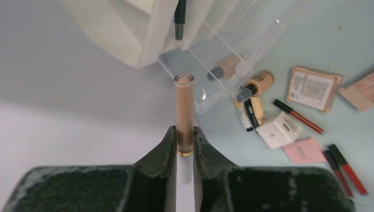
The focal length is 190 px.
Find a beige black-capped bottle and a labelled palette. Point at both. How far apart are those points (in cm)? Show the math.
Beige black-capped bottle: at (258, 83), depth ~ 35.0 cm
Labelled palette: at (312, 88), depth ~ 31.9 cm
Difference across the image ~ 8.1 cm
Depth difference = 35.0 - 31.9 = 3.1 cm
Straight-line distance = sqrt(difference across the image**2 + depth difference**2) = sqrt(8.1**2 + 3.1**2) = 8.7 cm
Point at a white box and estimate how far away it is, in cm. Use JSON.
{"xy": [279, 129], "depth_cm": 36.6}
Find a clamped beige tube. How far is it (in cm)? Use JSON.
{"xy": [183, 110], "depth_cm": 12.4}
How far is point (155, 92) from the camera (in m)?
0.61
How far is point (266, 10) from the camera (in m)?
0.33
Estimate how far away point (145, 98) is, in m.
0.59
